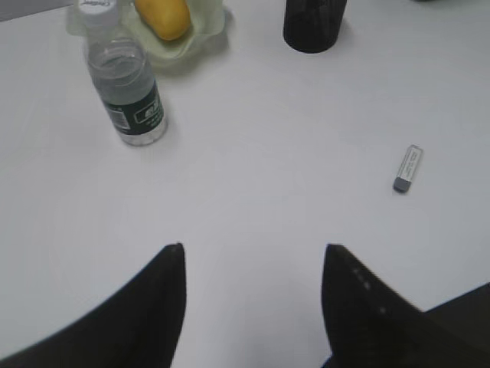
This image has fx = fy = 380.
Input: Scrolling through this picture from its upper end, which of the mango or the eraser do you come across first?
(a) the eraser (b) the mango
Output: b
Input: If someone blew on the mango from the side facing away from the middle of the photo, which way would it drift in the image, right or left?
(a) left (b) right
Output: b
Input: Going left to right through the image, is the mango the first of the eraser and the mango you would count?
(a) yes (b) no
Output: a
Input: Should someone push the eraser rightward, as the camera sees it, to bring it within the gripper's reach?
(a) yes (b) no
Output: b
